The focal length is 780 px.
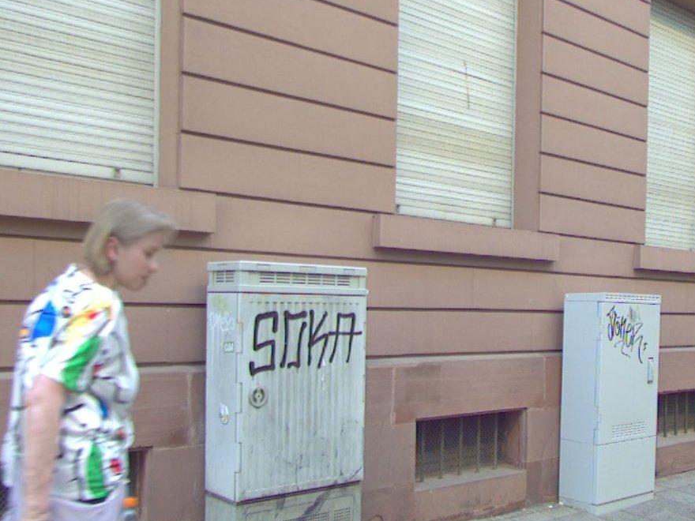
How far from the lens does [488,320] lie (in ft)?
16.8

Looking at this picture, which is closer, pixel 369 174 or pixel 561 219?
pixel 369 174

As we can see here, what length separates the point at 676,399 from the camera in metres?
6.75

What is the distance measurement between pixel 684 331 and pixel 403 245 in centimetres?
327

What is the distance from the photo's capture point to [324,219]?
437cm

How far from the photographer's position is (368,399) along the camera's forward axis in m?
4.41

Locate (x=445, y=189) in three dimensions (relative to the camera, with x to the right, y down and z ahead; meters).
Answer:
(0.66, -0.45, 5.24)

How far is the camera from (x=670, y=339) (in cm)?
649

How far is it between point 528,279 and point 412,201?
1011 millimetres

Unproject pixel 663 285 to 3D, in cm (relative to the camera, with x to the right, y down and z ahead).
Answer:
(263, 20, 641)

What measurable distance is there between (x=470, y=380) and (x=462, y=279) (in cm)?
62

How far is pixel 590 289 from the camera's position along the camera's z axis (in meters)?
5.37

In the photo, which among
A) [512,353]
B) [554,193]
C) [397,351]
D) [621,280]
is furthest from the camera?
[621,280]

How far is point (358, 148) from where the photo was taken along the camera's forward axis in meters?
4.48

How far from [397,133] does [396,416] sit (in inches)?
63.2

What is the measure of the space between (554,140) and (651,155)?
1.68 meters

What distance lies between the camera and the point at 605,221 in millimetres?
5938

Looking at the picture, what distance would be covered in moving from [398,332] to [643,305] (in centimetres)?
202

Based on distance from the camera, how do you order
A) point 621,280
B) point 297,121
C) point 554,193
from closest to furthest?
point 297,121 < point 554,193 < point 621,280

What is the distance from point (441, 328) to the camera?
486cm

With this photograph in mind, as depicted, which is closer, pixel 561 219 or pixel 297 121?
pixel 297 121

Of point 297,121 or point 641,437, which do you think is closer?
point 297,121

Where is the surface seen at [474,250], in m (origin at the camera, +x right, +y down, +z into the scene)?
(0.83, -0.06, 5.03)
